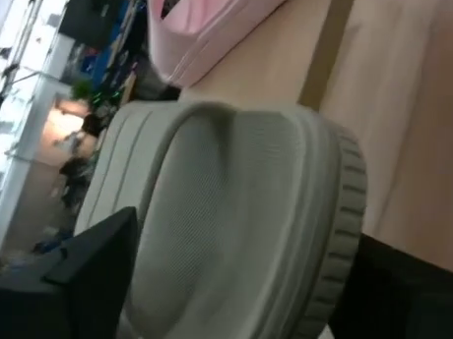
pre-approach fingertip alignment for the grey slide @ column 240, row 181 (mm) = 6 right; 17 up
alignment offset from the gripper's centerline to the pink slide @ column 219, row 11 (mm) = 9 right; 78 up
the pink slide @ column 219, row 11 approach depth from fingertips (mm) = 123
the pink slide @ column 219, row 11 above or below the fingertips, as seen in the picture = above
